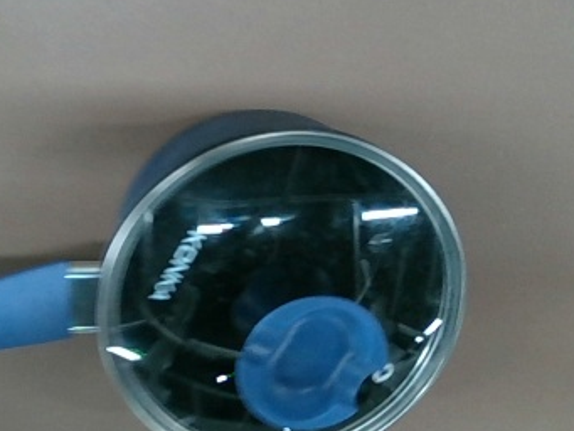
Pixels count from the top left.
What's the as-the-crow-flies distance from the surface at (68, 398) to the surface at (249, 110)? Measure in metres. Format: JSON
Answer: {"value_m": 0.205}
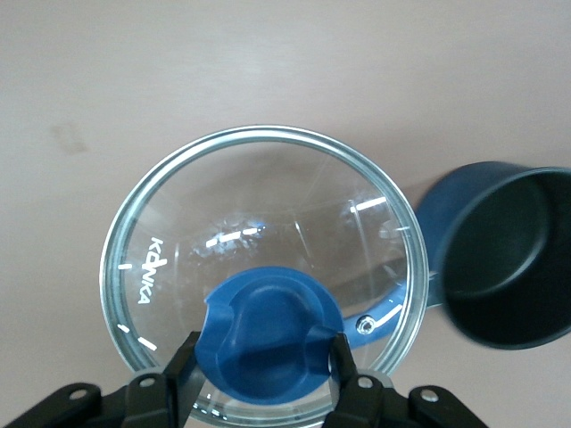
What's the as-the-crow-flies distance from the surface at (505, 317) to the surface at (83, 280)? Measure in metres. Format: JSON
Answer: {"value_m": 0.436}
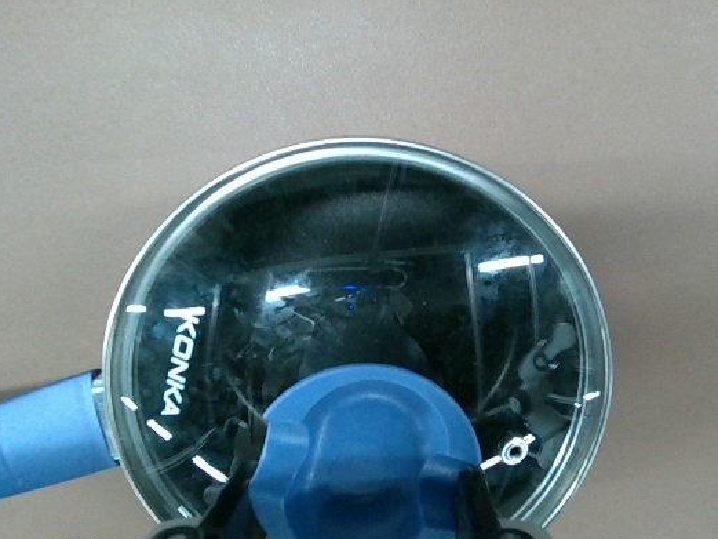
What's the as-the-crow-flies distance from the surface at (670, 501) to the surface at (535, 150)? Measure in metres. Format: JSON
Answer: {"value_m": 0.213}
